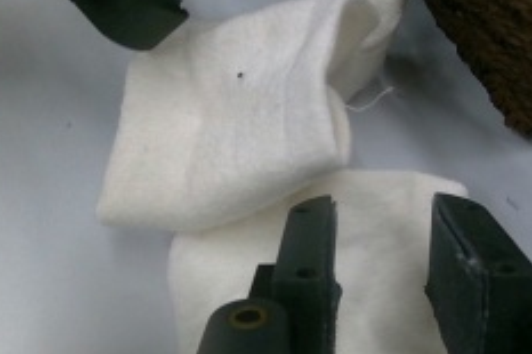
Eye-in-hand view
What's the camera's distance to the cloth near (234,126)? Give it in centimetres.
12.0 cm
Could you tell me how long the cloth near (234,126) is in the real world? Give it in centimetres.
8.4 cm
